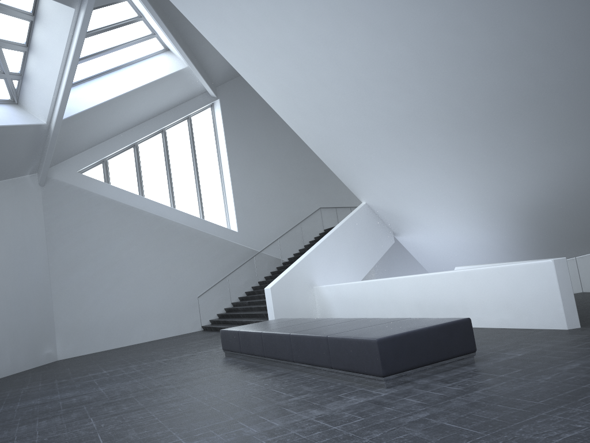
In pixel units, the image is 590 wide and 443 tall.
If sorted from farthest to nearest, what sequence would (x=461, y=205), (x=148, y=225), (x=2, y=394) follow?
(x=148, y=225) > (x=461, y=205) > (x=2, y=394)

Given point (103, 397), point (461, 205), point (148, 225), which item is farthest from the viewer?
point (148, 225)

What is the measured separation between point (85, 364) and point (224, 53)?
911 cm

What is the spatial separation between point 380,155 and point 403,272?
12064 mm

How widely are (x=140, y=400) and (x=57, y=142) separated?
11.5 metres

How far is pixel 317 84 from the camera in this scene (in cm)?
1258

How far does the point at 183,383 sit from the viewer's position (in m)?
8.27

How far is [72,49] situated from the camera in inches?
532

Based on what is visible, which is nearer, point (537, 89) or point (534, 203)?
point (537, 89)

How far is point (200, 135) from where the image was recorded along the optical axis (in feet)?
71.9

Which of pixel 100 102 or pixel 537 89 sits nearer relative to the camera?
pixel 537 89

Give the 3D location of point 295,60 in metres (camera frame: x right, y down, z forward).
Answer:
(0.02, -3.82, 12.12)

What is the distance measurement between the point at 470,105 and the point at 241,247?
1337 cm

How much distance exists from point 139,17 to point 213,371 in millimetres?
12530

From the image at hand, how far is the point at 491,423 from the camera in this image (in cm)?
412

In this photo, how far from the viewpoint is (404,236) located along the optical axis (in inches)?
758

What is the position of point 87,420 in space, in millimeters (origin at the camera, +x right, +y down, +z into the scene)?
(-2665, 2554, 6574)

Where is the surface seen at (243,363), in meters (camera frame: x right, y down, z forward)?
(-0.95, 2.61, 9.40)

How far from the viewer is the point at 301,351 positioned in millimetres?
7586

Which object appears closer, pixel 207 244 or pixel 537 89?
pixel 537 89

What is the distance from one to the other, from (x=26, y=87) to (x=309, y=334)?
11991 mm

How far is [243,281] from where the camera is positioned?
69.8 ft

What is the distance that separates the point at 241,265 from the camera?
2130 centimetres
